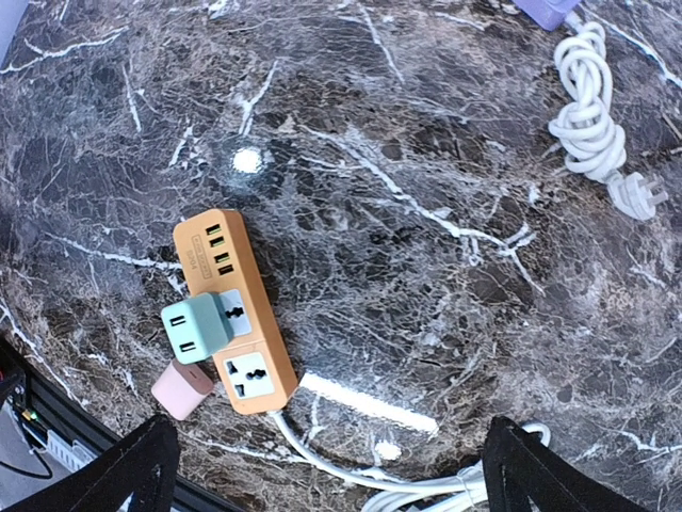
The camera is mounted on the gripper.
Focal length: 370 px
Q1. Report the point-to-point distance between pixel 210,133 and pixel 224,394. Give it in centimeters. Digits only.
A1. 22.7

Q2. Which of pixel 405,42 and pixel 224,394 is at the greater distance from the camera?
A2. pixel 224,394

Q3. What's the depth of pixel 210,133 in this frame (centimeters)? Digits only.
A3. 28.8

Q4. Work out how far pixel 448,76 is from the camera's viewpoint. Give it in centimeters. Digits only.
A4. 25.3

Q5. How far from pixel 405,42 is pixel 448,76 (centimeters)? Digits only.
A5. 4.5

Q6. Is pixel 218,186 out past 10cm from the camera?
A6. Yes

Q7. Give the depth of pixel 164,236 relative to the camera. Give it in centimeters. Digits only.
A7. 30.1

